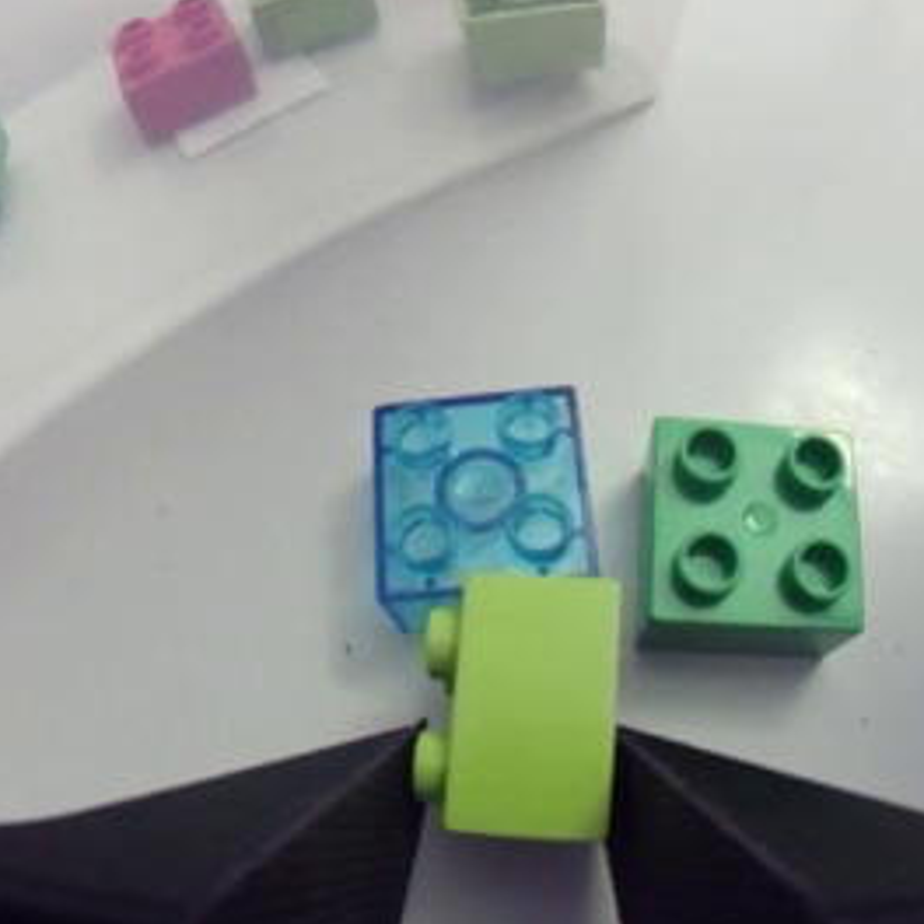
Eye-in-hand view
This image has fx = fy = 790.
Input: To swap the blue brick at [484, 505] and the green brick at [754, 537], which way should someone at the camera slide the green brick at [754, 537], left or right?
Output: Left
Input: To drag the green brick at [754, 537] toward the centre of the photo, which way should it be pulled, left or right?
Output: Left
